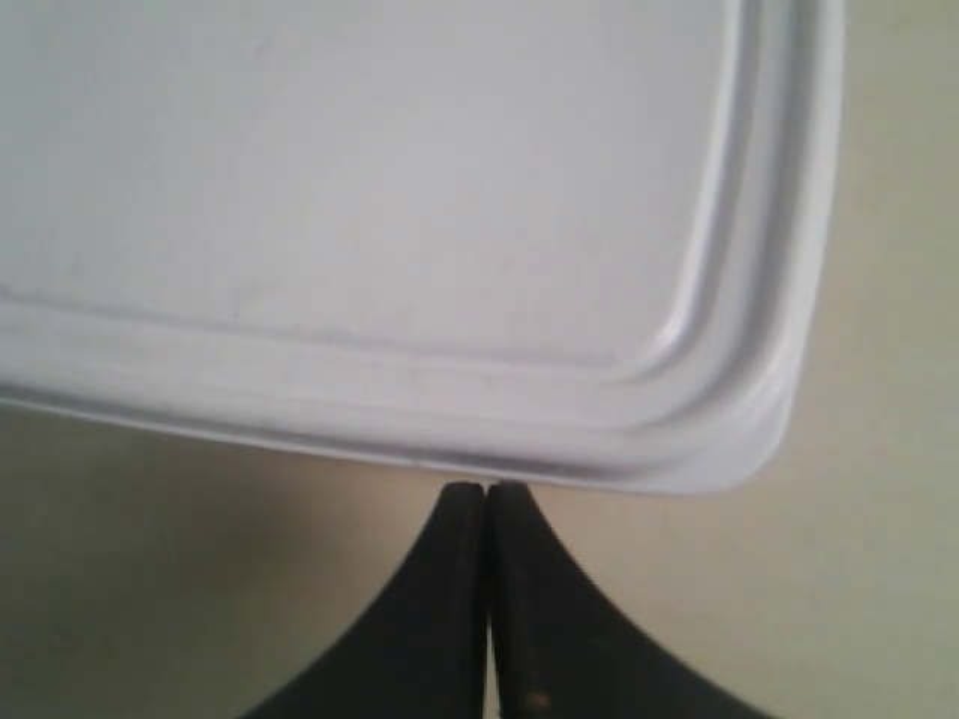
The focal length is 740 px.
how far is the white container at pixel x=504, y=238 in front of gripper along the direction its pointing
0.060 metres
